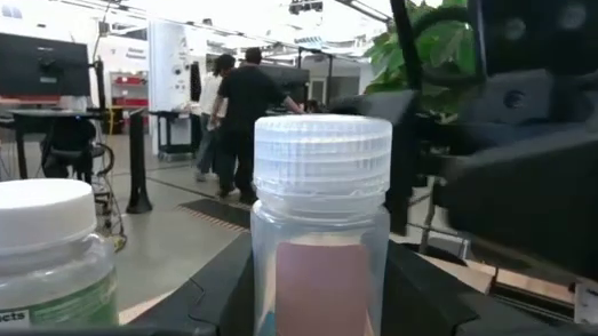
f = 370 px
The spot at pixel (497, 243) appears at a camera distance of 70mm.
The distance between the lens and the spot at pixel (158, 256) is 2533mm.
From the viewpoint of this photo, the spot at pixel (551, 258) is 76mm away.
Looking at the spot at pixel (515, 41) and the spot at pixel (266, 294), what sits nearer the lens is the spot at pixel (266, 294).
